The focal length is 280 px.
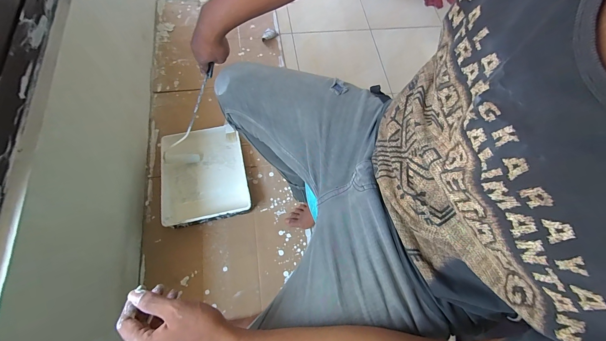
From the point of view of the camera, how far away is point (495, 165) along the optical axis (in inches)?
7.82

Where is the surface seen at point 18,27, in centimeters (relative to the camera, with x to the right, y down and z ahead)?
(-61.3, -30.8, 59.4)

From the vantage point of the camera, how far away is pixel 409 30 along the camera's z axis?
137.7cm

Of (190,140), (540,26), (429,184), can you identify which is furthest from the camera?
(190,140)

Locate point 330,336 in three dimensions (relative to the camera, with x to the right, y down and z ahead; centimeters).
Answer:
(3.1, 18.6, 30.9)

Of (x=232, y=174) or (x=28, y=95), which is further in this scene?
(x=232, y=174)

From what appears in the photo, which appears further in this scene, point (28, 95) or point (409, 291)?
point (28, 95)

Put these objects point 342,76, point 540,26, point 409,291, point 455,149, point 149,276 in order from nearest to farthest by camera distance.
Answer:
point 540,26 < point 455,149 < point 409,291 < point 149,276 < point 342,76

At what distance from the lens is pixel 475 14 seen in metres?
0.213

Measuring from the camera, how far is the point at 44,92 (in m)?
0.624

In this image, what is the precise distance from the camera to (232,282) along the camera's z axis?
0.887 m

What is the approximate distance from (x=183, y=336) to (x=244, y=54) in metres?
1.192

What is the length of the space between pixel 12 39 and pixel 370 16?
1.450m

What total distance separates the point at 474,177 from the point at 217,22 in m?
0.472

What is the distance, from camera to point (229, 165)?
1023 mm

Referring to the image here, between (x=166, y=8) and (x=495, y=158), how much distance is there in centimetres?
158.0

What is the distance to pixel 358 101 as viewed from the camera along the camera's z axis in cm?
51.3

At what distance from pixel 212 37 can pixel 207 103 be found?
66.9 centimetres

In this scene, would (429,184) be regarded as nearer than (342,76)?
Yes

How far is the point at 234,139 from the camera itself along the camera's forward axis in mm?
1056

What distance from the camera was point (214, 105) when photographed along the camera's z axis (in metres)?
1.145

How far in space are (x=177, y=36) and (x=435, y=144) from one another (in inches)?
53.24

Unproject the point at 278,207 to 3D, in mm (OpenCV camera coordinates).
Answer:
(-88, 132, 995)
